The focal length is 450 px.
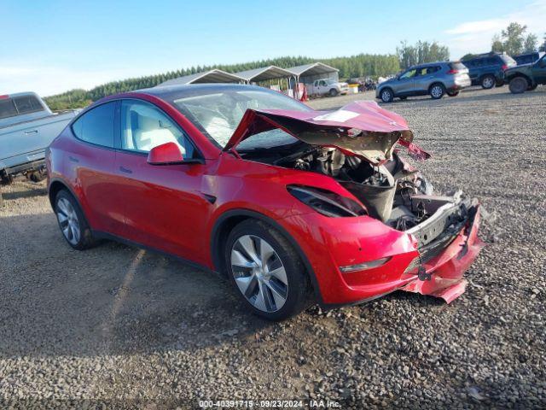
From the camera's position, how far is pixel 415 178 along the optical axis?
3.90 m

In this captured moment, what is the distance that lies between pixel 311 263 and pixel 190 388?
1011 millimetres

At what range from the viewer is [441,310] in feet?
10.2

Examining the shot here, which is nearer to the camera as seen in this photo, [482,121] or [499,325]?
[499,325]

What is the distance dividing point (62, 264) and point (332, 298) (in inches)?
126

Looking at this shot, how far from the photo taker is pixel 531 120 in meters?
11.0

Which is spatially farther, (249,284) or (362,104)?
(362,104)

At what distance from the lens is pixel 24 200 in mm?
8102

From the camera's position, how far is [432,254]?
3.12m

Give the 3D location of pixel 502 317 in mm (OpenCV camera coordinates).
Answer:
(1492, 728, 2945)

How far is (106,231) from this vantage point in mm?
4512

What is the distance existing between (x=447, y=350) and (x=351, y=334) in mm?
581

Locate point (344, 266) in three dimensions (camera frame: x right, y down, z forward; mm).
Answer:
(429, 372, 2732)

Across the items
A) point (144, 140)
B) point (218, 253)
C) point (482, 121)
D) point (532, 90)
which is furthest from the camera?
point (532, 90)

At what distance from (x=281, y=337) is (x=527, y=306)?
1.67 m

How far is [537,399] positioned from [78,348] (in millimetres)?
2800

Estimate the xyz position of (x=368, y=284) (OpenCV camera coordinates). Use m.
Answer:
(0.59, 0.49, 2.80)

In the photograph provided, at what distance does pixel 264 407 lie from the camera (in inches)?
95.0

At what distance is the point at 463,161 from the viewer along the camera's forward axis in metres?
7.51

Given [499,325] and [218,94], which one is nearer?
[499,325]

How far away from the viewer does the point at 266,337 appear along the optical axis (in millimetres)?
3020

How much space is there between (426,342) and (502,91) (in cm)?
2182

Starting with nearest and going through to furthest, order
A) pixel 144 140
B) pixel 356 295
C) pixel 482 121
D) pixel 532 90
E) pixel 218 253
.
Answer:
pixel 356 295
pixel 218 253
pixel 144 140
pixel 482 121
pixel 532 90
